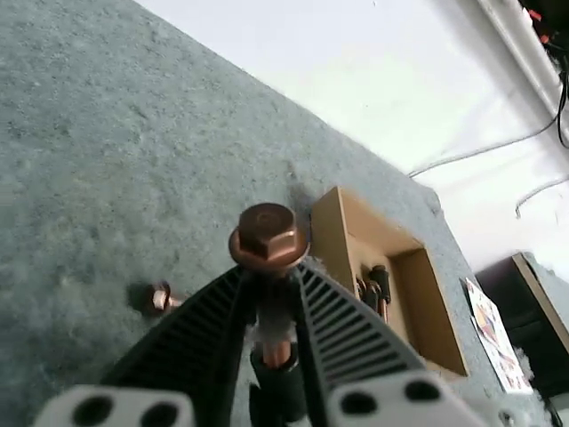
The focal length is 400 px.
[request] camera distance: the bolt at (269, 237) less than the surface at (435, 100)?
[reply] Yes.
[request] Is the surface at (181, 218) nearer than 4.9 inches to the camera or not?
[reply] No.
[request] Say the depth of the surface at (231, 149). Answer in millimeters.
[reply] 362 millimeters, roughly.
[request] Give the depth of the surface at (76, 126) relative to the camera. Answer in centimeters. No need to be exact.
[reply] 25 centimeters, roughly.
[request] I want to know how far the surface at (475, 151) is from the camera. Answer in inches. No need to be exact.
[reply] The surface at (475, 151) sits about 28 inches away.
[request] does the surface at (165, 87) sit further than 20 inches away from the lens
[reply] No.
